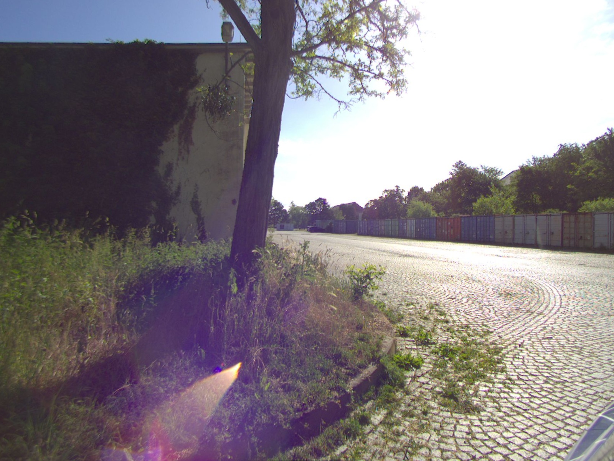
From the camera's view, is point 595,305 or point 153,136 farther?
point 153,136

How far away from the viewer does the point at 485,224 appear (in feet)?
122

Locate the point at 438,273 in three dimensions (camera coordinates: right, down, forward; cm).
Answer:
(407, 127, 1180)

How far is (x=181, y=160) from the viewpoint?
9307mm

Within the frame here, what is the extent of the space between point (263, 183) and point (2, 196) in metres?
6.83

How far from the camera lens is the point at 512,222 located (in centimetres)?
3361

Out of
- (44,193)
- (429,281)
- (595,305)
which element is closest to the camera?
(595,305)

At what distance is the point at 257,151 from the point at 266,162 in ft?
0.62

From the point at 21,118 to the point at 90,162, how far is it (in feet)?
5.44

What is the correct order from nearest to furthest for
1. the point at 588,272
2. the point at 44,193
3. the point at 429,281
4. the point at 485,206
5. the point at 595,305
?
the point at 595,305, the point at 44,193, the point at 429,281, the point at 588,272, the point at 485,206

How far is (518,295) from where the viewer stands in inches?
334

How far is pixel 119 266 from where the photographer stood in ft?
17.4

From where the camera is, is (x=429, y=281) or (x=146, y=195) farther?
(x=429, y=281)

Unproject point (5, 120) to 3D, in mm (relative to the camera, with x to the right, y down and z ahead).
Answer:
(-6669, -2337, 8368)

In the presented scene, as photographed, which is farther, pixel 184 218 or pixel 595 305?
pixel 184 218

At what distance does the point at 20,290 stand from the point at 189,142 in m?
6.55

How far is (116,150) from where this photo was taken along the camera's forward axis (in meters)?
8.84

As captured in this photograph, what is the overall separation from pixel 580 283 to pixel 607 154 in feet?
146

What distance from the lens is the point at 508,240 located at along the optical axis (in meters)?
34.1

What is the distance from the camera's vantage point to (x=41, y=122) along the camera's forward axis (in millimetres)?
8422

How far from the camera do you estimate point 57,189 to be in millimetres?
8605

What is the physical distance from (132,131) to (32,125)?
7.25ft

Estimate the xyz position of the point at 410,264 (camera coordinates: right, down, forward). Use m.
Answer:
(3.94, 1.24, 14.54)
